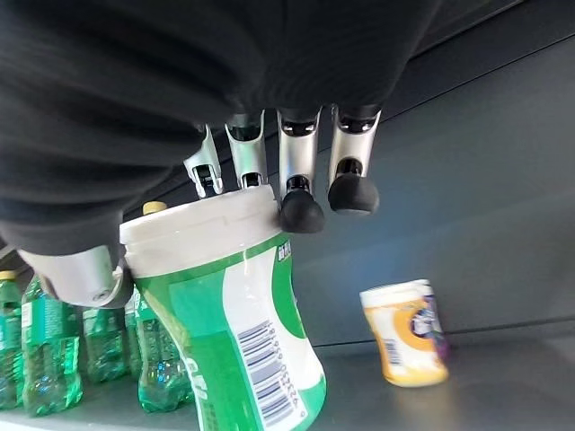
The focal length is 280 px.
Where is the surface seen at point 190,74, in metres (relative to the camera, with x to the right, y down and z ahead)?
(-0.015, -0.028, 0.051)

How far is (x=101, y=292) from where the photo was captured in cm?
9.9

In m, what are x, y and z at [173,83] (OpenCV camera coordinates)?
(-0.017, -0.026, 0.050)

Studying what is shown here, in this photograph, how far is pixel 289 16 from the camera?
4.7 cm

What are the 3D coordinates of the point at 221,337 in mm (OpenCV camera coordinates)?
(-20, 42, 112)

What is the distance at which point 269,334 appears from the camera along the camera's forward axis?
118 mm

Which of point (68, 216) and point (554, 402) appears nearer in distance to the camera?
point (68, 216)

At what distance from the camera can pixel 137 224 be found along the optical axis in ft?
0.345

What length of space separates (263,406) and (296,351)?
0.025m

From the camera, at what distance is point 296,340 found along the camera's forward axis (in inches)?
5.01

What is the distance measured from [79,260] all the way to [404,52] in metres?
0.100

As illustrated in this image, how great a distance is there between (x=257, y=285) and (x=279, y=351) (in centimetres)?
3.0

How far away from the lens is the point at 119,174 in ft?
0.207

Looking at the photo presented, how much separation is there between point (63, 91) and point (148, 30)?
17mm

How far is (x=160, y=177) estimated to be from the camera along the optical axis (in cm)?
7.2

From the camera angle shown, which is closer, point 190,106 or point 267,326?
point 190,106

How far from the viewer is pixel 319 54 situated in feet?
0.183

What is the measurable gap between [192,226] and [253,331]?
49 millimetres

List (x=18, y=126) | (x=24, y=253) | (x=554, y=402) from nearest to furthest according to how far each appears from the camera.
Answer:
(x=18, y=126)
(x=24, y=253)
(x=554, y=402)

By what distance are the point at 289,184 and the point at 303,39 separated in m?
0.077

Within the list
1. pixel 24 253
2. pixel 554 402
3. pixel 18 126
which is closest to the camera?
pixel 18 126

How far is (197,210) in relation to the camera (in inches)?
4.08

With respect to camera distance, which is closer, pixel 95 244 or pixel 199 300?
pixel 95 244
